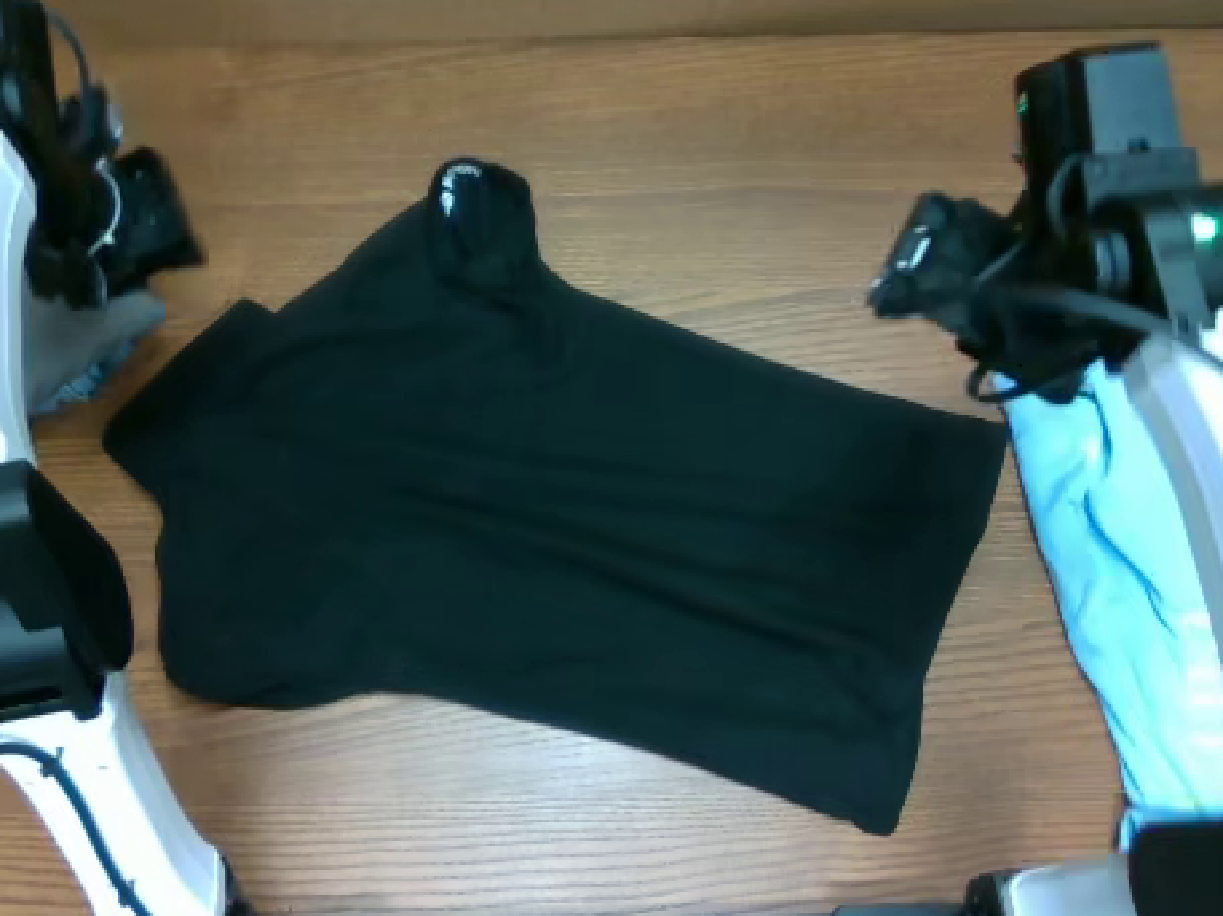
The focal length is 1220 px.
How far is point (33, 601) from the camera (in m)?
0.50
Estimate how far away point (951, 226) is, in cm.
63.2
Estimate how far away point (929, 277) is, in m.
0.63
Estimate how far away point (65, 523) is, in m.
0.51
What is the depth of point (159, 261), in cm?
75.9
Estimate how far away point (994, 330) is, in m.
0.62
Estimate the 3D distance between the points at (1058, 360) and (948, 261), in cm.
7.9
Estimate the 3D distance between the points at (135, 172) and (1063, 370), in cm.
54.9
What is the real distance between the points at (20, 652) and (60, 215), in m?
0.27
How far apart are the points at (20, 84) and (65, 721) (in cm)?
30.2
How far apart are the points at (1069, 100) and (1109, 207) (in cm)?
7.9
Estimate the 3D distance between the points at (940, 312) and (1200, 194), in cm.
17.3
